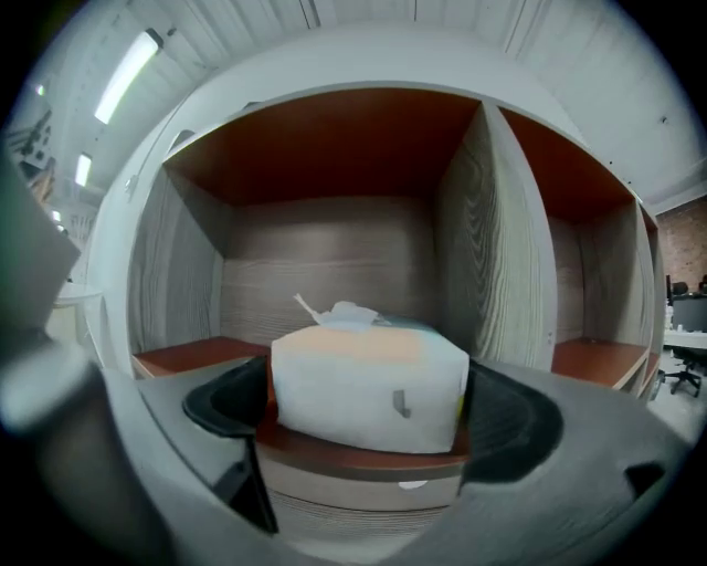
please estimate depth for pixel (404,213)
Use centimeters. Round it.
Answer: It's about 20 cm away.
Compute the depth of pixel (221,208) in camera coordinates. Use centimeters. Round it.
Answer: I'd say 20 cm.
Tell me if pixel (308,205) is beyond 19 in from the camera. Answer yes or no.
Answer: no
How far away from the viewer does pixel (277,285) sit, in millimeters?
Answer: About 207 mm from the camera.
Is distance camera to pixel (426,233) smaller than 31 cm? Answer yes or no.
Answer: yes
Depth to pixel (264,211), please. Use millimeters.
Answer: Estimated at 217 mm.
